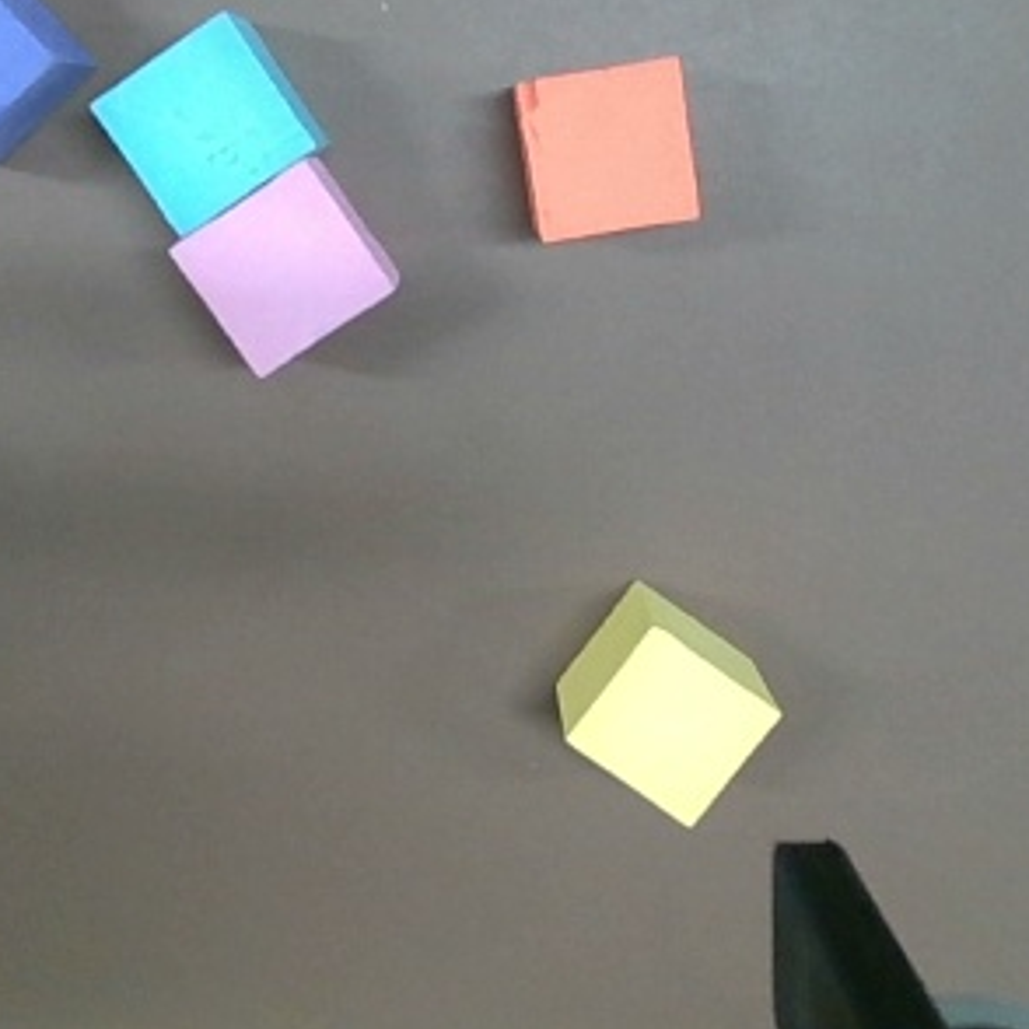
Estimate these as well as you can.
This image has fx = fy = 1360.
Input: Counting objects from the left edge of the photo, would the orange block at <603, 134> be counted before the purple block at <285, 267>?
Output: no
Input: Does the purple block at <285, 267> sit sideways between the orange block at <603, 134> and the image's right edge?
Output: no
